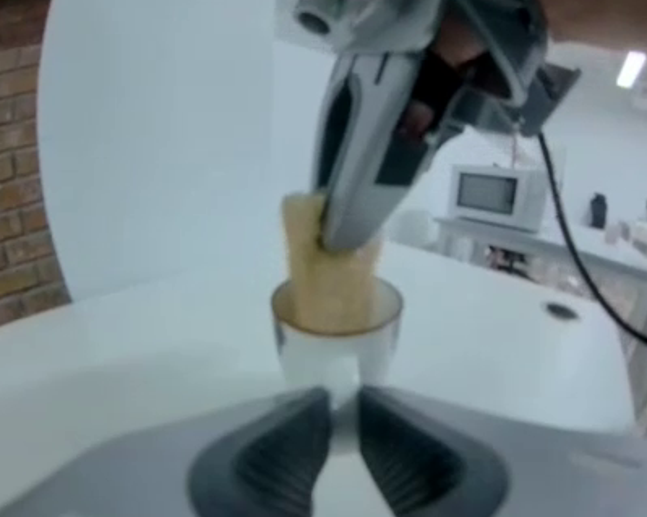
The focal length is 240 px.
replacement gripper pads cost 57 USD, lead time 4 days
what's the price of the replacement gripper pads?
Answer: 57 USD
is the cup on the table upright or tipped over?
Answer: It's standing upright.
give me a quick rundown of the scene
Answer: A hand-operated grey gripper is holding a tan, brush-like object in the mouth of a cup on a white table. Another gripper's dark ribbed fingers are in the foreground. There's a brick wall on the left and a microwave on a counter in the back right.
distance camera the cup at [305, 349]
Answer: Roughly 11.4 centimetres.
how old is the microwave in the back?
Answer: Can't tell the microwave's age from a photo.
